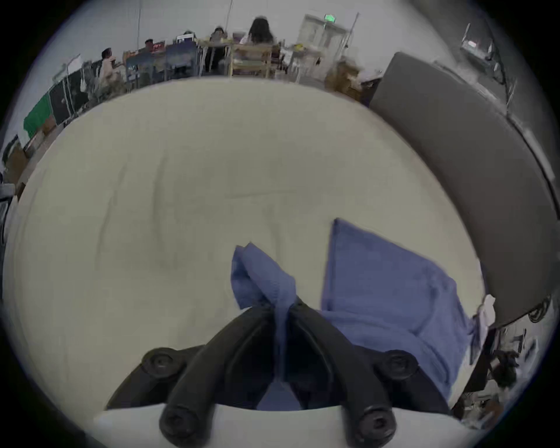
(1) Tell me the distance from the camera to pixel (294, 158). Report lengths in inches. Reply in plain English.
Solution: From the lens, pixel (294, 158) is about 11.7 in away.
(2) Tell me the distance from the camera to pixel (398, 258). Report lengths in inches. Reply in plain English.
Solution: From the lens, pixel (398, 258) is about 8.0 in away.
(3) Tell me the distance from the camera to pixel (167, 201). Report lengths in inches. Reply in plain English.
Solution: From the lens, pixel (167, 201) is about 7.7 in away.
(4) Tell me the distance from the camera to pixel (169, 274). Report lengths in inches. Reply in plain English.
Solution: From the lens, pixel (169, 274) is about 6.0 in away.
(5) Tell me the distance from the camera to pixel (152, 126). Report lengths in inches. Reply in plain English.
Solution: From the lens, pixel (152, 126) is about 10.9 in away.
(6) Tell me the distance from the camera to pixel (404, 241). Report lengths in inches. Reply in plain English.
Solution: From the lens, pixel (404, 241) is about 10.3 in away.
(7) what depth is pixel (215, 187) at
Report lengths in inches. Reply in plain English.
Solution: The picture puts pixel (215, 187) at a depth of 8.8 in.
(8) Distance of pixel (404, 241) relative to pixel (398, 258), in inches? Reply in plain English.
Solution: As the crow flies, pixel (398, 258) to pixel (404, 241) is 3.4 in.
